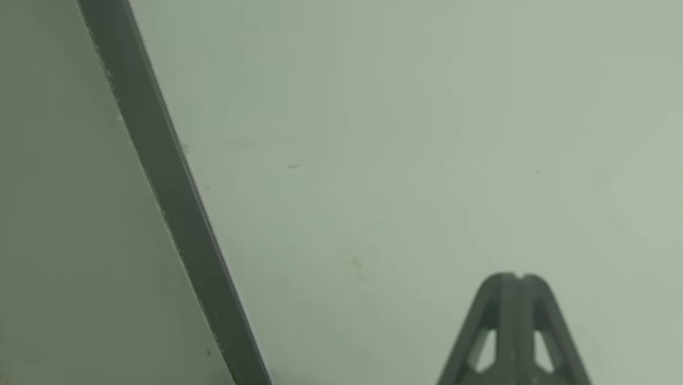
Operator: What distance separates the spot at (x=227, y=14) from the camera? Reply in plain English.
Robot: 64.5 cm.
Operator: From where this photo was taken, how far away is the spot at (x=433, y=345)? Reply in plain English.
Robot: Close to 71.6 cm.
Operator: the depth at the spot at (x=106, y=379)? Reply in plain English.
Robot: Close to 68.1 cm.
Operator: Does the spot at (x=657, y=222) or the spot at (x=160, y=154) sit farther from the camera? Reply in plain English.
Robot: The spot at (x=160, y=154) sits farther back.
Operator: What distance is the spot at (x=648, y=359) from the camera at? Reply in plain English.
Robot: Estimated at 62.1 cm.
Operator: How far back from the lens is the spot at (x=643, y=359)? Reply in plain English.
Robot: The depth is 62.3 cm.
Operator: How far is it from the spot at (x=648, y=359) over to the spot at (x=657, y=222)? Reply in plain English.
Robot: My estimate is 17.3 cm.
